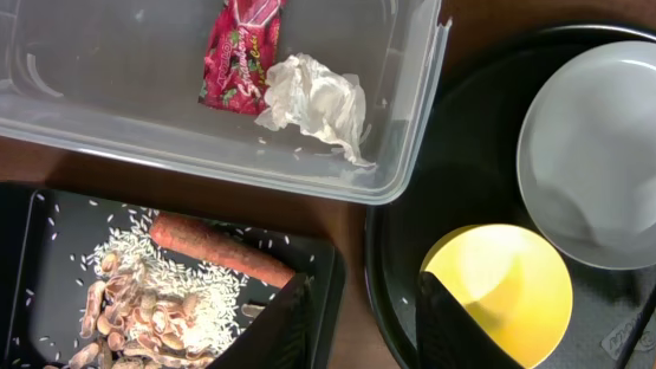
Question: Give the horizontal offset in the image from the fingertips to the yellow bowl at pixel (493, 261). In meters, please. Roughly is fine.
Answer: 0.11 m right

Question: how much further does the gripper need to advance to be level with the yellow bowl at pixel (493, 261)
In meters, please. Roughly is fine.
Answer: 0.18 m

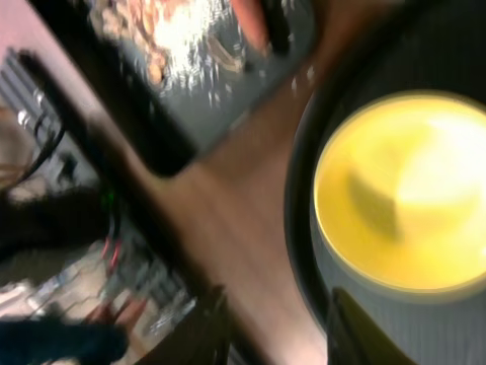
Question: Give the horizontal offset in the image from the fingertips to the yellow bowl at pixel (424, 189). In meters, please. Roughly is fine.
Answer: 0.11 m right

Question: how much further does the gripper need to advance to be level with the yellow bowl at pixel (424, 189)
In meters, please. Roughly is fine.
Answer: 0.14 m

